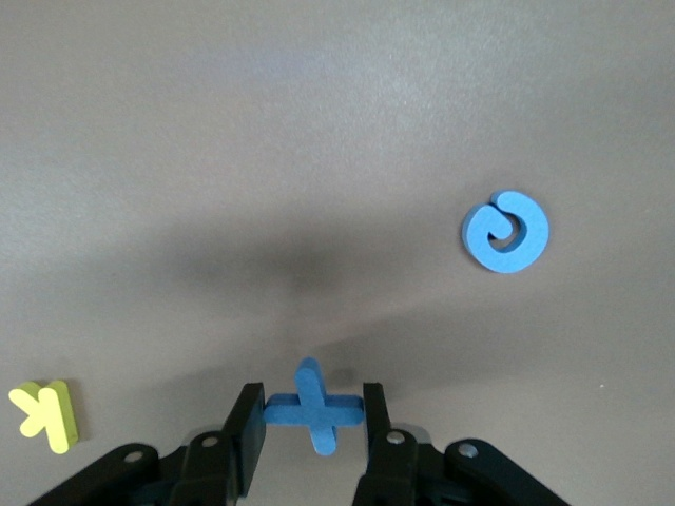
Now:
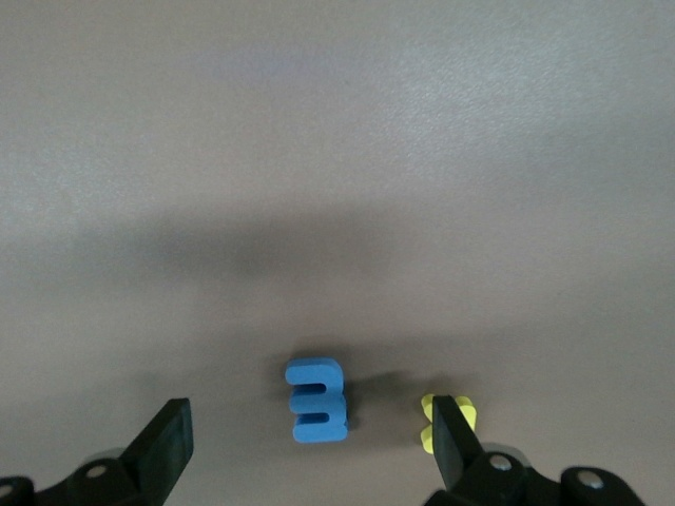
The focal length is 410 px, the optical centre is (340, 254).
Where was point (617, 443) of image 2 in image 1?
[213, 409]
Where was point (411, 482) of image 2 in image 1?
[37, 467]
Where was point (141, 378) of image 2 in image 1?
out of view
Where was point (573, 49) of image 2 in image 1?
[48, 36]
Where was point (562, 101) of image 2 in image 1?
[55, 88]
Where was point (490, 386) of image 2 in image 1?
[79, 367]
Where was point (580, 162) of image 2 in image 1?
[91, 144]
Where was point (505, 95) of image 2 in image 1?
[0, 88]
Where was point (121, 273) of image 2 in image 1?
out of view
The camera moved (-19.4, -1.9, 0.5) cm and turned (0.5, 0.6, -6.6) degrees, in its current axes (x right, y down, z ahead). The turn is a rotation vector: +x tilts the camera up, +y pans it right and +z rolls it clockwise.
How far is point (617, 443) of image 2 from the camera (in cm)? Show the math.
Match in image 1: (213, 409)
Lens distortion: small
With the camera's turn undone = (213, 409) rotated by (-0.5, -0.6, 6.6) degrees = (191, 398)
Disparity in x = 191 − 617 = -426 px
Pixels from centre = 191 − 340 = -149 px
Depth = (focal length × move right − pixels from centre × move ahead) ÷ disparity = (410 × (-19.4) − (-149) × 0.5) ÷ (-426) = (-7954 − (-74.5)) ÷ (-426) = -7879.5 ÷ (-426) = 18.5 cm
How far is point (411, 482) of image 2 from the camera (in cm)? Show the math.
Match in image 1: (37, 467)
Lens distortion: small
With the camera's turn undone = (37, 467) rotated by (-0.5, -0.6, 6.6) degrees = (6, 436)
Disparity in x = 6 − 411 = -405 px
Pixels from centre = 6 − 340 = -334 px
Depth = (focal length × move right − pixels from centre × move ahead) ÷ disparity = (410 × (-19.4) − (-334) × 0.5) ÷ (-405) = (-7954 − (-167)) ÷ (-405) = -7787 ÷ (-405) = 19.2 cm
